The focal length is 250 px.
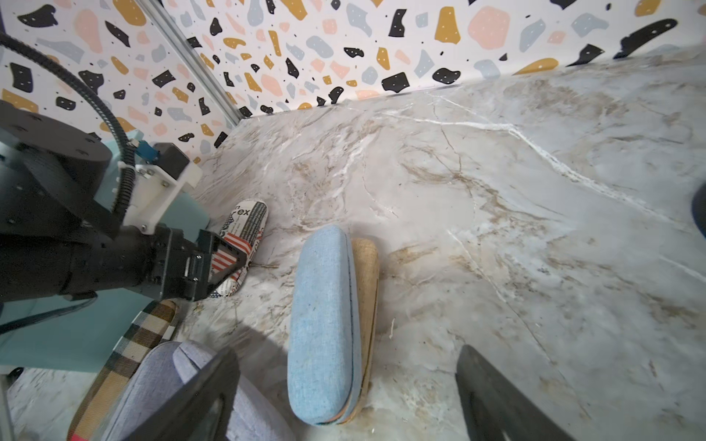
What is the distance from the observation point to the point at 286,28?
51.6cm

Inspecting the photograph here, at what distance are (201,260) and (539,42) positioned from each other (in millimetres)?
536

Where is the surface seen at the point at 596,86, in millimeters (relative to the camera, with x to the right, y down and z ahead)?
(314, -156, 312)

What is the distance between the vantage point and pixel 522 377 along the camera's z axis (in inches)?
7.30

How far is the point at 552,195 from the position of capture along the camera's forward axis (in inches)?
10.03

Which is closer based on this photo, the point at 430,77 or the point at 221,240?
the point at 221,240

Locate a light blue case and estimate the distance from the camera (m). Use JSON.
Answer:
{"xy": [325, 325], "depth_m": 0.196}

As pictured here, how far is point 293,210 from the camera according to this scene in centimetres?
40.4

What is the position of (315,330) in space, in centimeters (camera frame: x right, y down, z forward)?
(-2.6, 8.4, 20.0)

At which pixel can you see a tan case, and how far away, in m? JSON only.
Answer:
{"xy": [366, 275], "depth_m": 0.249}

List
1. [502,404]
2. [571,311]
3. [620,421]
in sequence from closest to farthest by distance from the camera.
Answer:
[502,404] → [620,421] → [571,311]

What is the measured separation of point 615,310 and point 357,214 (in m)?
0.257

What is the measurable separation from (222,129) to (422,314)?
0.778 meters

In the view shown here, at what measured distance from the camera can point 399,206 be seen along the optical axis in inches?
12.79

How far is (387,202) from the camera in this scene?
33.7 centimetres

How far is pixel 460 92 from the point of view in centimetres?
41.1

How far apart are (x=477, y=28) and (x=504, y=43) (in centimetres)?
4.8

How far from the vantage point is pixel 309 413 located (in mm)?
174

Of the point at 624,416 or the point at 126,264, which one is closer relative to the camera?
the point at 624,416
